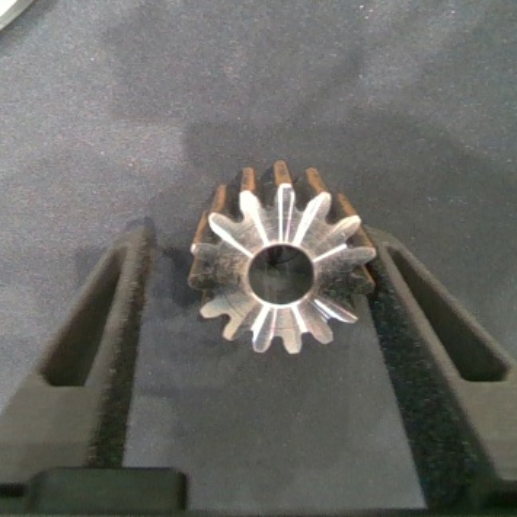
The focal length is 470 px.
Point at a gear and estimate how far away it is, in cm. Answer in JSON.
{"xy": [278, 270], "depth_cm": 11.1}
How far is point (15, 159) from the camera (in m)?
0.127
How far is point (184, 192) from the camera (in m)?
0.127
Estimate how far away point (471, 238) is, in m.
0.124
